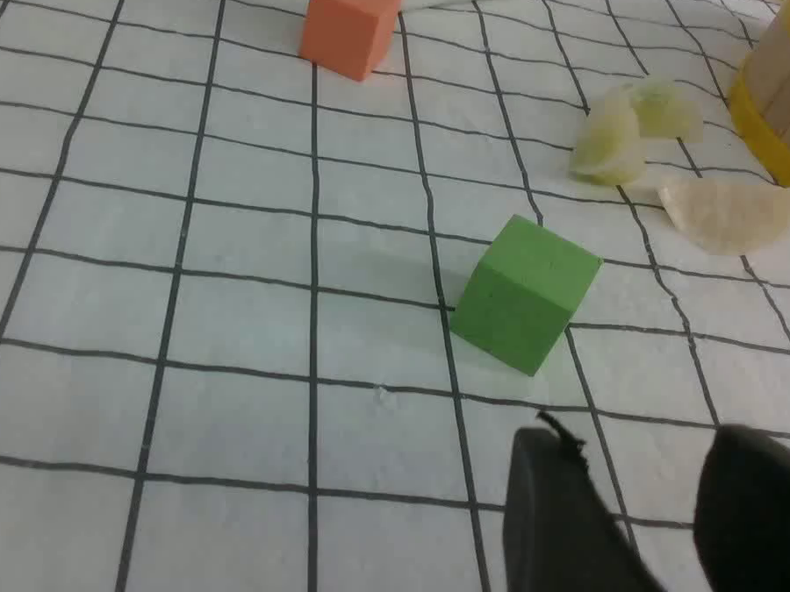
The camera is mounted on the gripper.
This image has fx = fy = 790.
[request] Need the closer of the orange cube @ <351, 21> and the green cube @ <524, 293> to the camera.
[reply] The green cube
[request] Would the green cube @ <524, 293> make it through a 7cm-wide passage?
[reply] Yes
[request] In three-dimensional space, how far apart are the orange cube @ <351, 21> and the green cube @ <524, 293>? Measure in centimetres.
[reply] 17.8cm
